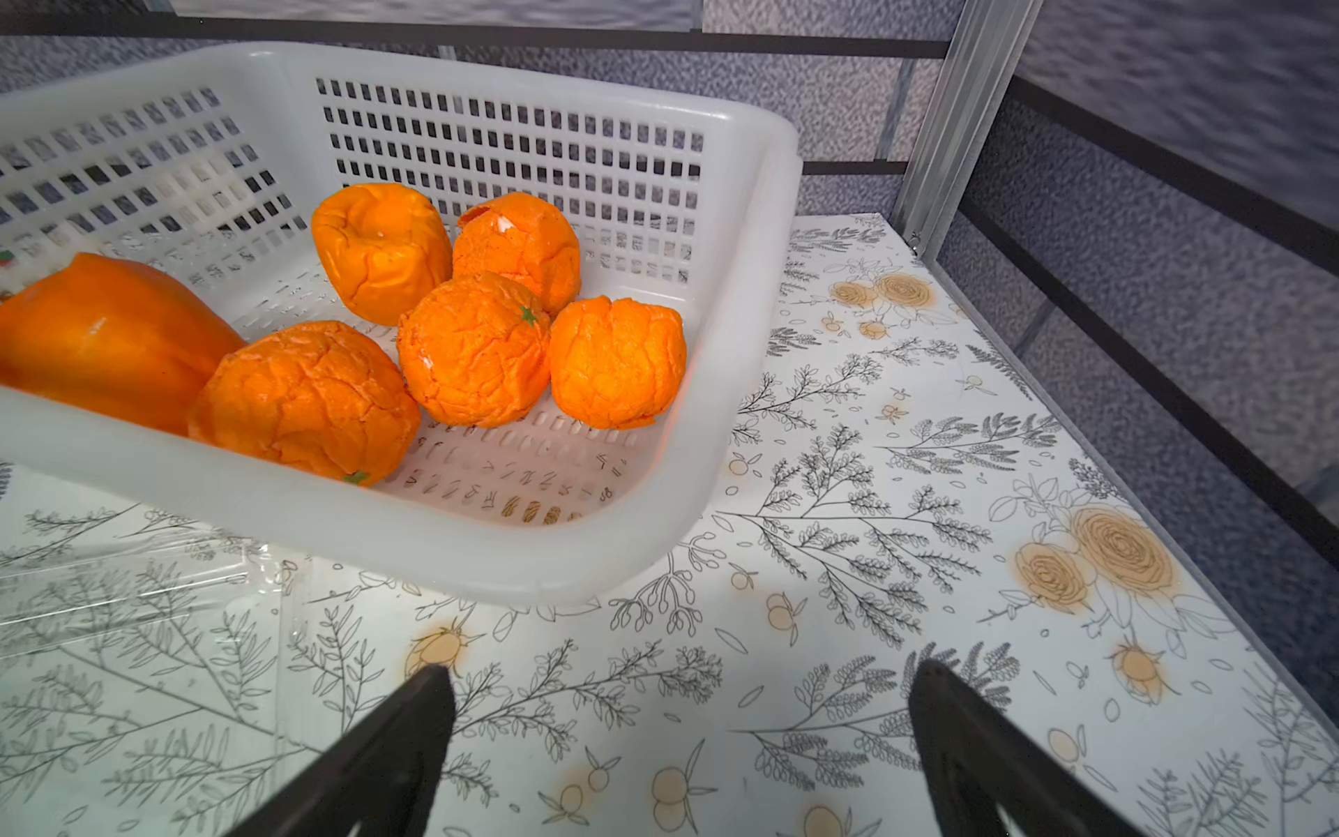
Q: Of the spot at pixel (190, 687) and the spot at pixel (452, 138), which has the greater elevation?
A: The spot at pixel (452, 138) is higher.
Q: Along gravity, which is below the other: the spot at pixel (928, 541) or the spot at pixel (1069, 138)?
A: It's the spot at pixel (928, 541).
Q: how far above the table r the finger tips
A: The drop is 3.0 inches.
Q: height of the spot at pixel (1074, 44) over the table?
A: Its height is 4.9 inches.
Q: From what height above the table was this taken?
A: It's 7.1 inches up.
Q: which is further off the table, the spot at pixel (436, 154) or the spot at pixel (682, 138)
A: It's the spot at pixel (682, 138).
